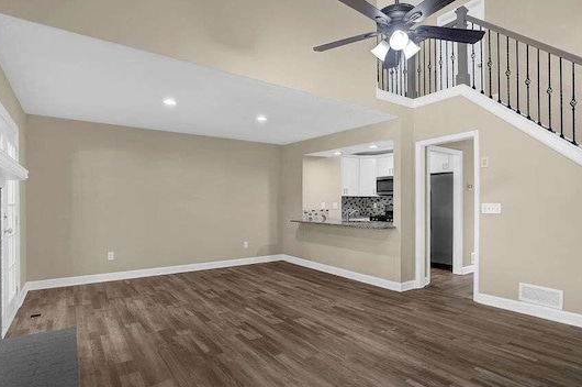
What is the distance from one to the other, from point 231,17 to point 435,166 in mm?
4352

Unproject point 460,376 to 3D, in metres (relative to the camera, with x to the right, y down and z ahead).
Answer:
(1.23, 1.33, 2.28)

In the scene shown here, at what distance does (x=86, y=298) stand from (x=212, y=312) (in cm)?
190

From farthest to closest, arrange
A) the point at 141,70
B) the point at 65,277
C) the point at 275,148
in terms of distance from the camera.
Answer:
the point at 275,148 → the point at 65,277 → the point at 141,70

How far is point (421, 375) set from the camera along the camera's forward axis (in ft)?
7.57

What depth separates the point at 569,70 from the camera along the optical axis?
14.9 feet

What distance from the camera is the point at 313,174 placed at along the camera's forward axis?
686 cm

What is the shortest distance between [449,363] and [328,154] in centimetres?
470

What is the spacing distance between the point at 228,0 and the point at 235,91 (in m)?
0.88

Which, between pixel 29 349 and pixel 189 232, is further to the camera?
pixel 189 232

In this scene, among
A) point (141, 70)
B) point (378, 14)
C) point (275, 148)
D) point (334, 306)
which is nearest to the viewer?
point (378, 14)

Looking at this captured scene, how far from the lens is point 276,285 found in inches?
195

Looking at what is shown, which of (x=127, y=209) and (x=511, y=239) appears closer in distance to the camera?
(x=511, y=239)

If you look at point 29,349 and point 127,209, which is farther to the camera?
point 127,209

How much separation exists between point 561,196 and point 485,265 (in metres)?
1.14

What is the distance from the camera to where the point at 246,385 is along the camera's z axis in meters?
2.23

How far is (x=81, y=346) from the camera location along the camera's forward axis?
291cm

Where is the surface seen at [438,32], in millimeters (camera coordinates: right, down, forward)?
(1211, -1311, 2705)

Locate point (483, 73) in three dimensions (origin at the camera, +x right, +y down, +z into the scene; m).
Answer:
(3.36, -2.09, 5.70)

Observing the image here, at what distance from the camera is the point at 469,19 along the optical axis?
4261 mm

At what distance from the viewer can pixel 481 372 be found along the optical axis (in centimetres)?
234

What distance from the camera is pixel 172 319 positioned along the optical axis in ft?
11.7

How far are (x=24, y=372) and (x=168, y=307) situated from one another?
5.19 ft
